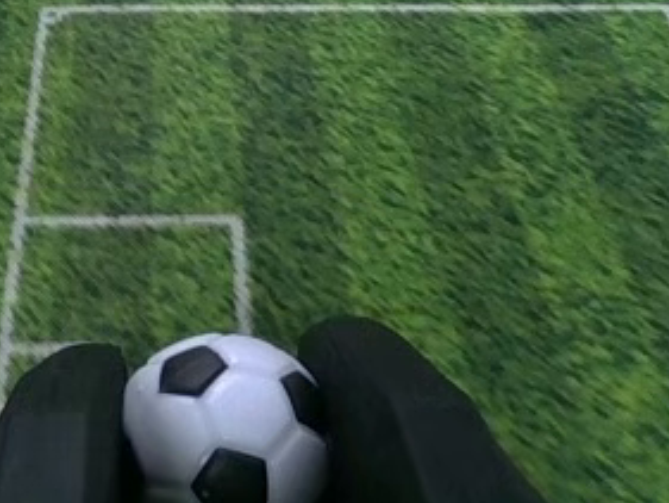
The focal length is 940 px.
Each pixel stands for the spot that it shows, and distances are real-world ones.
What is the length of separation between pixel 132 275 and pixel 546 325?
0.053m

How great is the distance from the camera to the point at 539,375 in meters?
0.118

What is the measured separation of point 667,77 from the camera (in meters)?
0.156

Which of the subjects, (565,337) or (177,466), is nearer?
(177,466)

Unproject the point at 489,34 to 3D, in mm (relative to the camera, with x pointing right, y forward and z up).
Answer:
(24, 160, 35)

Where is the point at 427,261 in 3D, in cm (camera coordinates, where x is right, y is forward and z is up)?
(1.2, 12.8, -0.1)

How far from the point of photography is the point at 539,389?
4.58 inches

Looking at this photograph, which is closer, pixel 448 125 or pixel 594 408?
pixel 594 408

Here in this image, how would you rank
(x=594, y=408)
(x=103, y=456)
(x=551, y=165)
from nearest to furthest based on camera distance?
(x=103, y=456)
(x=594, y=408)
(x=551, y=165)

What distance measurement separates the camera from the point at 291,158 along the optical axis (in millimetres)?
138

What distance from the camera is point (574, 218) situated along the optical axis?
0.135 metres

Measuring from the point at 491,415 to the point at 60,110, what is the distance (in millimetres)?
77

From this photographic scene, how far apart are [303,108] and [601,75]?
1.85 inches

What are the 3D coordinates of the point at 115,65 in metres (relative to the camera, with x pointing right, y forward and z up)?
(-0.035, 0.148, 0.030)

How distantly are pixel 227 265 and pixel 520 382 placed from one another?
39 mm

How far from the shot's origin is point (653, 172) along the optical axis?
0.466 feet

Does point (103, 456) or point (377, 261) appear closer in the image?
point (103, 456)

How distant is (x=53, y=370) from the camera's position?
85mm

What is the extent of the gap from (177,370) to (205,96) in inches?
2.72

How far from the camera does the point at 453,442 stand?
76mm

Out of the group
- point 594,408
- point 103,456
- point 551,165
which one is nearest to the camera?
point 103,456

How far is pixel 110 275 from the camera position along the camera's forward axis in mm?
121

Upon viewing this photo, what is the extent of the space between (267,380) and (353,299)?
1.51 inches
